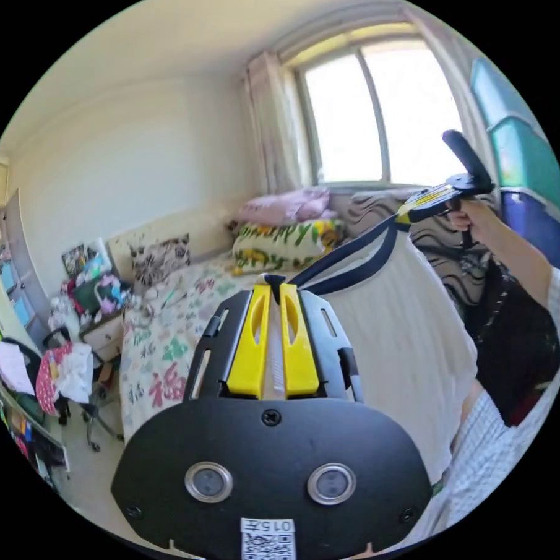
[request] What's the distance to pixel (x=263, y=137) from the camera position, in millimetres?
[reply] 2163 mm, roughly.
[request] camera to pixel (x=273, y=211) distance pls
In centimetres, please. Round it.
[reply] About 186 cm.
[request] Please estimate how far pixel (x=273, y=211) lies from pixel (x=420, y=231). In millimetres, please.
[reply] roughly 1481 mm
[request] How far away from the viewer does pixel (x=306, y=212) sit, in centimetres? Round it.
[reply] Estimated at 175 cm.
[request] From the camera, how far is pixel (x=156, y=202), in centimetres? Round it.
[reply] Close to 209 cm.
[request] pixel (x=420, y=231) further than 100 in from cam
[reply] No.
